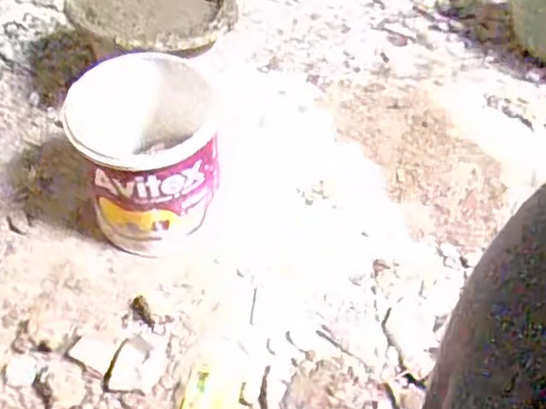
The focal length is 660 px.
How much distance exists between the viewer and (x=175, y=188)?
30.72 inches

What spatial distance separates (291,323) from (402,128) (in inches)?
17.59

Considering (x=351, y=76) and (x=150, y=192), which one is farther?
(x=351, y=76)

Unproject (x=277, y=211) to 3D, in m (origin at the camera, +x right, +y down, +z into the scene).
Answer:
(0.006, 0.011, 0.950)

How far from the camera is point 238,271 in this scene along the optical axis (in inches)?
34.68

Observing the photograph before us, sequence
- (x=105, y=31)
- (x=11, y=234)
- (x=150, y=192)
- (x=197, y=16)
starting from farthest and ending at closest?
(x=197, y=16), (x=105, y=31), (x=11, y=234), (x=150, y=192)

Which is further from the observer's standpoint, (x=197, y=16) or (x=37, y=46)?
(x=37, y=46)

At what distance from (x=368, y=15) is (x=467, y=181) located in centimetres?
53.6

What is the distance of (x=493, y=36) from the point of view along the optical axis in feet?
4.51

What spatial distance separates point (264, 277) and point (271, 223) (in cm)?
8.7

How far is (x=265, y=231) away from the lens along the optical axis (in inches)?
36.33

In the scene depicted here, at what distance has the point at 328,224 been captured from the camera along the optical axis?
37.55 inches

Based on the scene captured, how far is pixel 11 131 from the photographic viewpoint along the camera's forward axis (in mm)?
1044

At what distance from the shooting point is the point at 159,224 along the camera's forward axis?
0.83 m

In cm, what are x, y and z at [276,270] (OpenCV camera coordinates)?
(0.4, 8.9, 89.3)

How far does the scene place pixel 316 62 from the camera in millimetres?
1248

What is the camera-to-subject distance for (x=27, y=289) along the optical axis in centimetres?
83.8

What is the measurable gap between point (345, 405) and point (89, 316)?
334 millimetres

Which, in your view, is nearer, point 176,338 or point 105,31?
point 176,338

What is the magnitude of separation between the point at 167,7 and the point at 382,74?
409 mm

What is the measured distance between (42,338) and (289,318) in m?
0.30

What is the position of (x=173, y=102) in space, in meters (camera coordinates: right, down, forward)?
(-0.136, -0.139, 0.905)

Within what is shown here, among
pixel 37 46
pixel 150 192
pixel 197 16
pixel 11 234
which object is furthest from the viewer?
pixel 37 46
